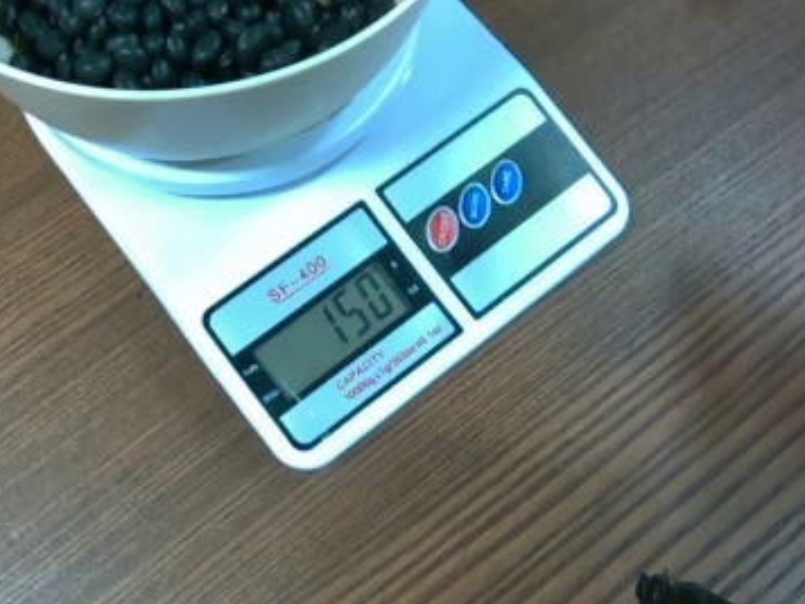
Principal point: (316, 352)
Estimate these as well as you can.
Q1. in camera coordinates (x right, y up, z backward), what is the position of the display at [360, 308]? use cm.
A1. (1.5, 1.5, -24.3)

